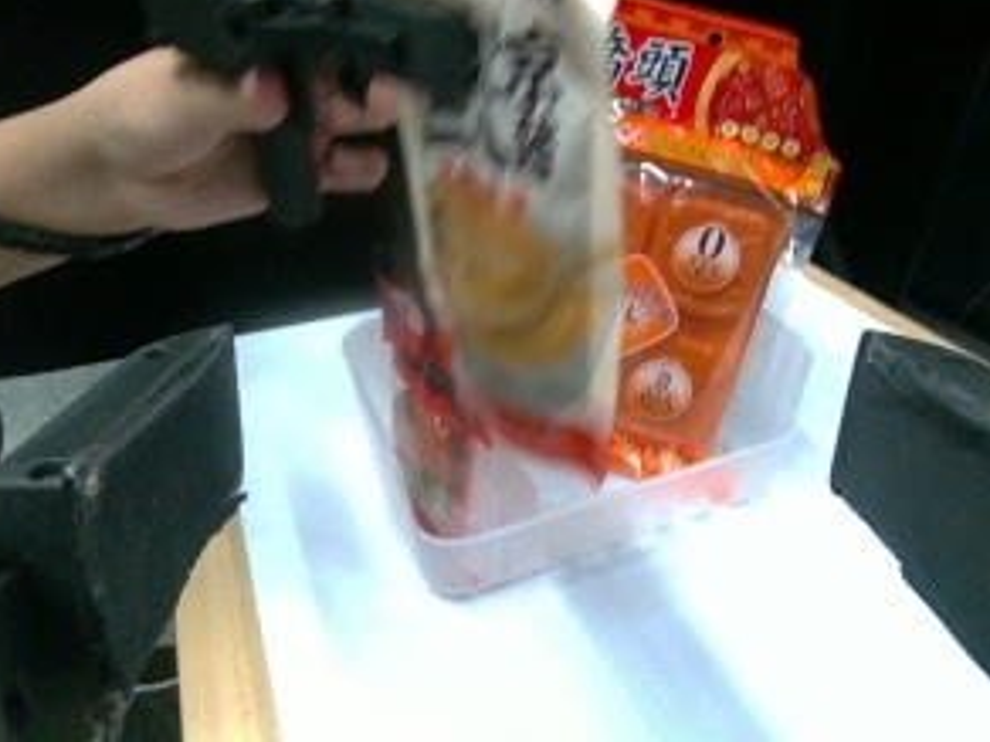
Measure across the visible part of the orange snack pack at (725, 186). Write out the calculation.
Real size ≈ 22.3 cm
Edges: (725, 15), (725, 415)
Size in pixels = 415 - 15 = 400 px
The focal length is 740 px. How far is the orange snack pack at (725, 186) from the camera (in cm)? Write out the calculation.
Distance = focal length × real size / size in pixels = 740 × 22.3 / 400 = 41.3 cm
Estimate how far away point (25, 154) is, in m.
0.302
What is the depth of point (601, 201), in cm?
17.6
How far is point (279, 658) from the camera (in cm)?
34.7
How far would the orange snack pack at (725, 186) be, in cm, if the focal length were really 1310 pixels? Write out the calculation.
Distance = focal length × real size / size in pixels = 1310 × 22.3 / 400 = 73.0 cm
